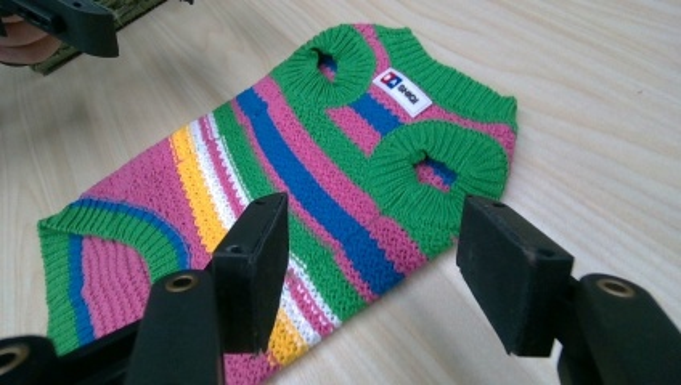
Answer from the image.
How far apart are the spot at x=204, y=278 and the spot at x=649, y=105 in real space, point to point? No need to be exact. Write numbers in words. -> twenty-one centimetres
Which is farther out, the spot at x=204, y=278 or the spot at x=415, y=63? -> the spot at x=415, y=63
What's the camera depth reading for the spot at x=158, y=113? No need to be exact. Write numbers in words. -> twenty-six centimetres
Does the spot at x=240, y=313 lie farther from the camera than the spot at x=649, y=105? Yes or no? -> no
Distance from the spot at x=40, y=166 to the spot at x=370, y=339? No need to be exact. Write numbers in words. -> twenty-eight centimetres
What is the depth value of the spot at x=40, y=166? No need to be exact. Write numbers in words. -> twenty-six centimetres
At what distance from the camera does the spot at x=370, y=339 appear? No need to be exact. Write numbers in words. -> fifteen centimetres
